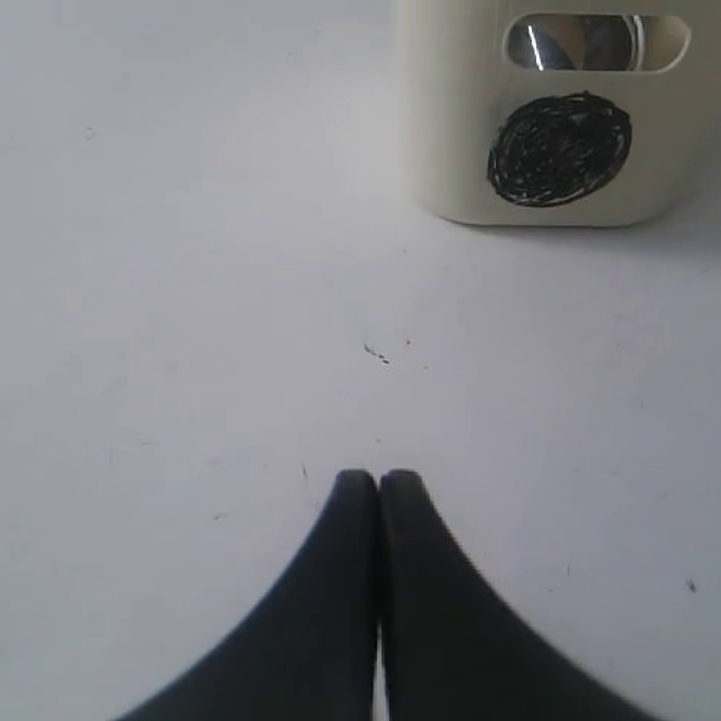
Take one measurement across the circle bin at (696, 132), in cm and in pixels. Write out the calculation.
True size ≈ 13.9 cm
Edges: (412, 113), (714, 113)
Apparent size = 714 − 412 = 302 px
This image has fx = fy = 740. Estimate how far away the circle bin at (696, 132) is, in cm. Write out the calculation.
Distance = focal length × true size / apparent size = 740 × 13.9 / 302 = 34.1 cm
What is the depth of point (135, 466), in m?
0.271
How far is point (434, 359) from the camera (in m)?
0.320
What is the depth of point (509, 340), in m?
0.331
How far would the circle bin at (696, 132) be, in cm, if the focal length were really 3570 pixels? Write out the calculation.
Distance = focal length × true size / apparent size = 3570 × 13.9 / 302 = 164.3 cm
